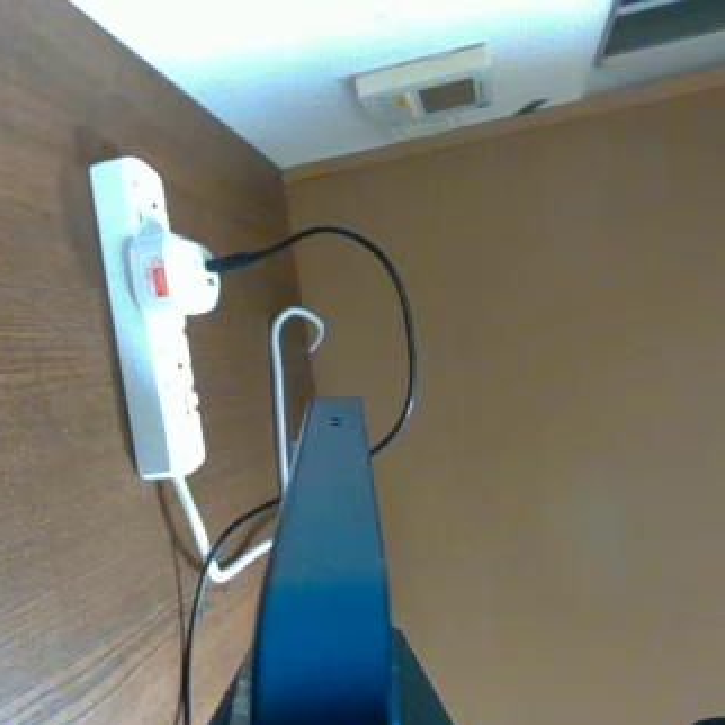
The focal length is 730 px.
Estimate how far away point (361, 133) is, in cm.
81.5
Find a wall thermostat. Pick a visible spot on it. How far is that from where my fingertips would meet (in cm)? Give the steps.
Where the fingertips would meet: pixel (332, 665), depth ≈ 9.5 cm
Wall thermostat: pixel (419, 91), depth ≈ 67.9 cm
Forward = object depth - fingertip depth = 67.9 - 9.5 = 58.4 cm
Right of the fingertips ≈ 7.6 cm
Down from the fingertips ≈ -32.7 cm
Distance = sqrt(forward^2 + right^2 + down^2) = sqrt(58.4^2 + 7.6^2 + (-32.7)^2) = 67.4 cm
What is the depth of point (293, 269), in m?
0.89
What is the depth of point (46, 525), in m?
0.37
